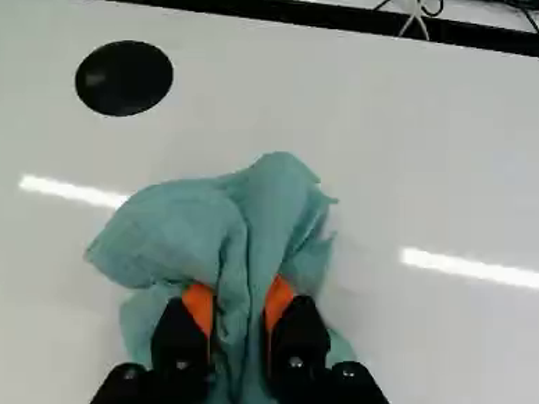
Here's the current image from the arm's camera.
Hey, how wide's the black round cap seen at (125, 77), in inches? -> approximately 3.4 inches
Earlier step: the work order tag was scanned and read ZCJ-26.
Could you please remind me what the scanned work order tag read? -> The scanned work order tag read ZCJ-26.
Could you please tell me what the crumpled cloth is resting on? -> The cloth is resting on a smooth white surface.
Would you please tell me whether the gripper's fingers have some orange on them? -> Yes, there are orange parts on the gripper's fingers.
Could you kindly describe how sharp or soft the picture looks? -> The picture looks rather soft and slightly blurry, with little fine detail.
